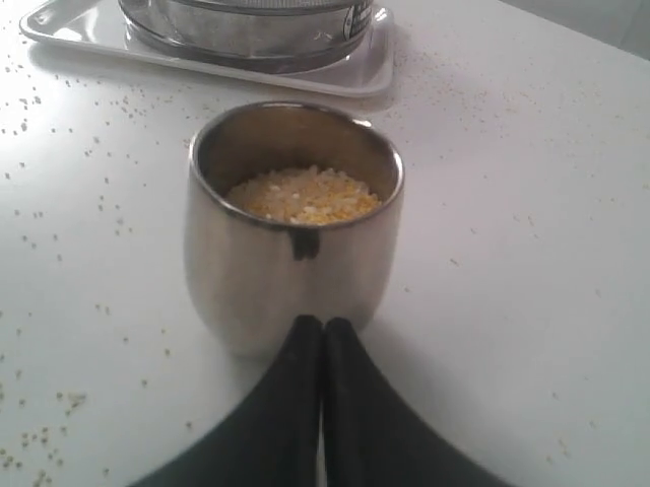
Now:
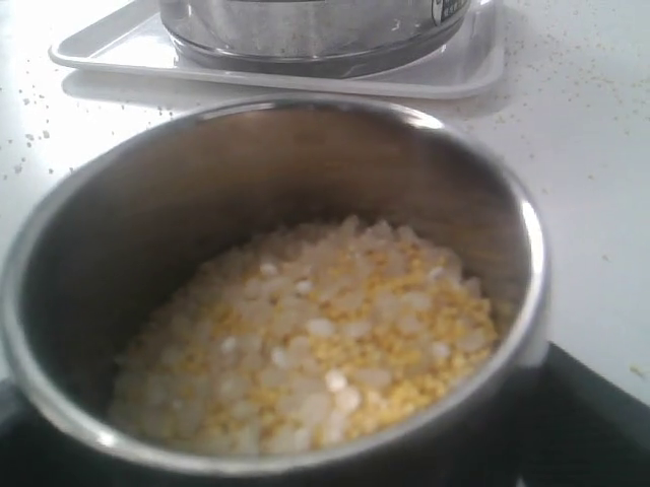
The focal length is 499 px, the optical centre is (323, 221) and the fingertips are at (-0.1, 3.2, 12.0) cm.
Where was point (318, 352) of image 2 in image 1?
[310, 218]
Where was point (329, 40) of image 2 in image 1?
[265, 44]
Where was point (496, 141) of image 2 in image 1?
[385, 129]
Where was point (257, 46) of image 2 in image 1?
[212, 43]
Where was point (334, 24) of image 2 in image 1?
[270, 33]
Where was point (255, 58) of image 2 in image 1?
[206, 51]
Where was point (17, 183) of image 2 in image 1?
[27, 138]
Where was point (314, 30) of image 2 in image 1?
[255, 36]
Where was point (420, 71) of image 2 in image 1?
[332, 74]
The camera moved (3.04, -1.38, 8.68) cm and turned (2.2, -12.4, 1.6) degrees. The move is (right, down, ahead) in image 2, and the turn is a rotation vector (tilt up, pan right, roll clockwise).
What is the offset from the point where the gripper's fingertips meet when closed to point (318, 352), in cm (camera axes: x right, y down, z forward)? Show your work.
Same point in image 1: (310, 218)
Lens distortion: small
With the camera's turn undone = (310, 218) rotated by (-2.2, 12.4, -1.6) degrees = (419, 236)
Parallax in y = 236 - 352 = -116 px
Pixels from centre = 236 - 221 = 15 px
Depth = (focal length * move down - pixels from centre * move ahead) / parallax = (499 * (-1.38) - 15 * 8.68) / (-116) = (-688.62 - 130.2) / (-116) = -818.82 / (-116) = 7.1 cm
Right of the camera = (x - centre x) * depth / focal length = (318 - 323) * 7.1 / 499 = -0.1 cm
Down from the camera = (y - centre y) * depth / focal length = (352 - 221) * 7.1 / 499 = 1.9 cm
From the fingertips = (right, down, depth) - fingertips = (-0.1, 1.9, 7.1) - (-0.1, 3.2, 12.0) = (0.0, -1.3, -4.9) cm
Would closing now pinch that exact spot? no
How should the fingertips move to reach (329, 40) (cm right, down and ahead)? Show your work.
Same point in image 1: (265, 44)
Lens distortion: small
With the camera's turn undone = (265, 44) rotated by (-2.2, 12.4, -1.6) degrees = (369, 66)
Parallax in x = 369 - 329 = 40 px
Pixels from centre = 369 - 323 = 46 px
Depth = (focal length * move right - pixels from centre * move ahead) / parallax = (499 * 3.04 - 46 * 8.68) / 40 = (1516.96 - 399.28) / 40 = 1117.68 / 40 = 27.9 cm
Right of the camera = (x - centre x) * depth / focal length = (329 - 323) * 27.9 / 499 = 0.3 cm
Down from the camera = (y - centre y) * depth / focal length = (40 - 221) * 27.9 / 499 = -10.1 cm
From the fingertips = (right, down, depth) - fingertips = (0.3, -10.1, 27.9) - (-0.1, 3.2, 12.0) = (0.4, -13.3, 15.9) cm
Would closing now pinch that exact spot? no
